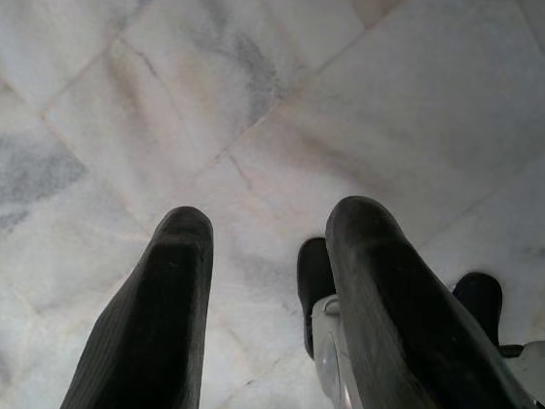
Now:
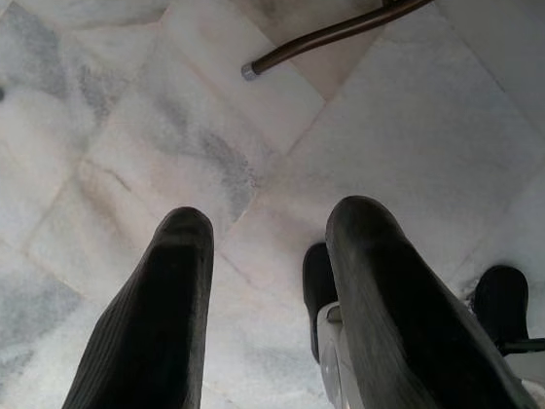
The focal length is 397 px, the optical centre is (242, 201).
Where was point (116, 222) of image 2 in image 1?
[135, 104]
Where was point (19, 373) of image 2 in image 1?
[10, 230]
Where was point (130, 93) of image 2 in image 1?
out of view
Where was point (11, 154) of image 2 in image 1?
[50, 19]
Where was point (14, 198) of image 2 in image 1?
[43, 61]
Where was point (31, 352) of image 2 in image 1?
[25, 212]
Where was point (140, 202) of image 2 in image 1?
[163, 89]
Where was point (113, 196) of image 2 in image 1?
[138, 78]
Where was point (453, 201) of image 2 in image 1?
[467, 151]
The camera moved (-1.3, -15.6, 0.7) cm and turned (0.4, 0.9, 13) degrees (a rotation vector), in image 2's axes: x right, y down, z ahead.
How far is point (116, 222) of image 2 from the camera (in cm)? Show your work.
Same point in image 1: (135, 104)
Lens distortion: small
Corrected for the turn = (135, 104) rotated by (-0.4, -0.9, -13) degrees = (110, 134)
Shift in y = 134 − 222 = -88 px
Pixels from centre = 134 − 201 = -67 px
Depth = (focal length × move down − pixels from centre × move ahead) ÷ shift = (397 × (-15.6) − (-67) × 0.7) ÷ (-88) = (-6193.2 − (-46.9)) ÷ (-88) = -6146.3 ÷ (-88) = 69.8 cm
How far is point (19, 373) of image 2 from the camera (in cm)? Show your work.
Same point in image 1: (10, 230)
Lens distortion: small
Corrected for the turn = (10, 230) rotated by (-0.4, -0.9, -13) degrees = (14, 286)
Shift in y = 286 − 373 = -87 px
Pixels from centre = 286 − 201 = 85 px
Depth = (focal length × move down − pixels from centre × move ahead) ÷ shift = (397 × (-15.6) − 85 × 0.7) ÷ (-87) = (-6193.2 − 59.5) ÷ (-87) = -6252.7 ÷ (-87) = 71.9 cm
